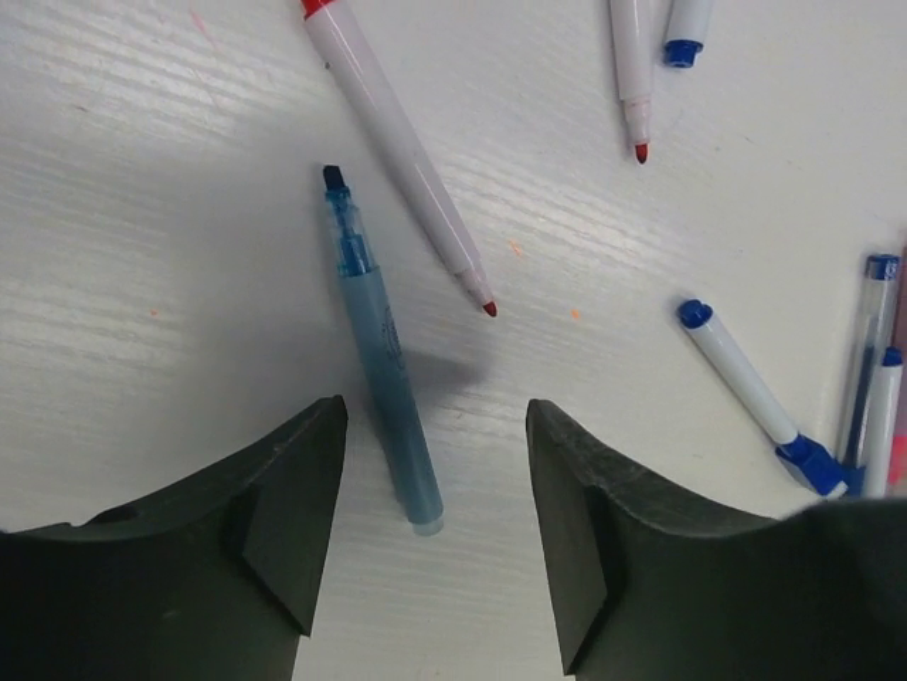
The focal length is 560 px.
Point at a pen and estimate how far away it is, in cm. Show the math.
Pixel: (332, 27)
Edge pixels: (385, 165), (422, 145)
Span in the image = √((422 - 385)² + (165 - 145)²) = 42 px
True span ≈ 1.0 cm
Distance = focal length · true span / span in the image = 560 · 1.0 / 42 = 13.3 cm
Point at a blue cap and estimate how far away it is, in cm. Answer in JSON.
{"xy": [682, 53], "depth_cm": 14.6}
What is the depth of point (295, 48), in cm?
12.4
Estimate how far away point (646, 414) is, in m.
0.186
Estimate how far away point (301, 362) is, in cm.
14.6
